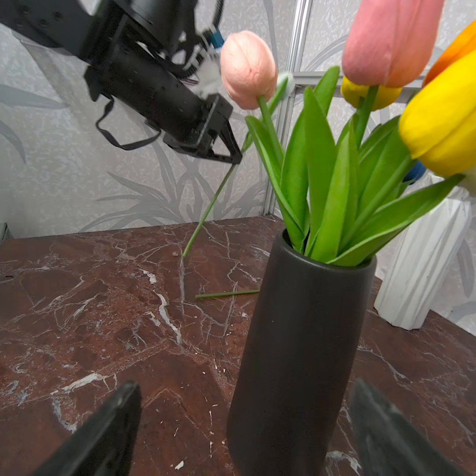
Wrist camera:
1. For which would a laser rangefinder at the camera measure a longer light flight time: the black vase at (x=304, y=334) or the stem at (x=203, y=296)?
A: the black vase B: the stem
B: the stem
2. If you push the black vase at (x=304, y=334) sideways from its right side, as seen from the camera, does it move toward the gripper or away from the gripper?
A: toward the gripper B: away from the gripper
A: toward the gripper
3. Should a gripper that must stay clear of the black vase at (x=304, y=334) avoid moving left from the stem at (x=203, y=296), as seen by the camera?
A: no B: yes
A: no
4. If both were identical tools, which would look smaller to this wrist camera, the black vase at (x=304, y=334) or the stem at (x=203, y=296)?
A: the stem B: the black vase
A: the stem
